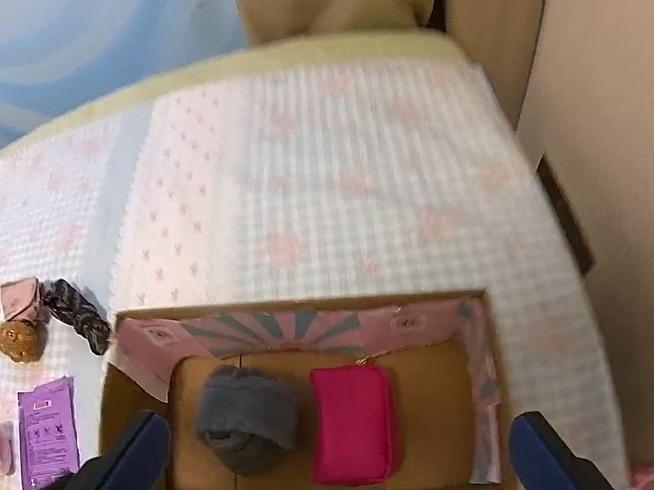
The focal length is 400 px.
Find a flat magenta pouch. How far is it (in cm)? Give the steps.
Position in the image: (353, 424)
Opposite edges: (316, 426), (396, 423)
Apparent size = sqrt((396 - 316)^2 + (426 - 423)^2) = 80 px
Actual size: about 6.6 cm
Distance = focal length * actual size / apparent size = 400 * 6.6 / 80 = 33.0 cm
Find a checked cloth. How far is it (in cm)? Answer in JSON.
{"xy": [310, 196], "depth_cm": 46.4}
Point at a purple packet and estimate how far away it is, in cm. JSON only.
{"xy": [47, 434], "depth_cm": 38.2}
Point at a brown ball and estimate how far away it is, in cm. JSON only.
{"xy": [21, 340], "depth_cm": 40.3}
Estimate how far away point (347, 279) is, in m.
0.41
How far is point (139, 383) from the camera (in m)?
0.33
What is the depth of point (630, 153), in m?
0.42
